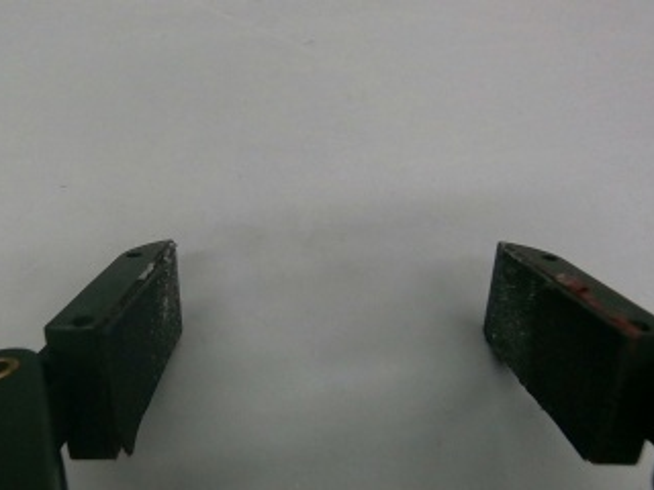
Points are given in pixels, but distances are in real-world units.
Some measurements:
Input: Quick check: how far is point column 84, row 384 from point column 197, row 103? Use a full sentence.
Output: In the real scene, point column 84, row 384 and point column 197, row 103 are separated by 11 cm, point to point.
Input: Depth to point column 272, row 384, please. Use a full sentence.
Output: The camera sees point column 272, row 384 at a depth of 10 cm.
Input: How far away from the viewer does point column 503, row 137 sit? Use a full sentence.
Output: Seen from the camera, point column 503, row 137 lies at a depth of 14 cm.
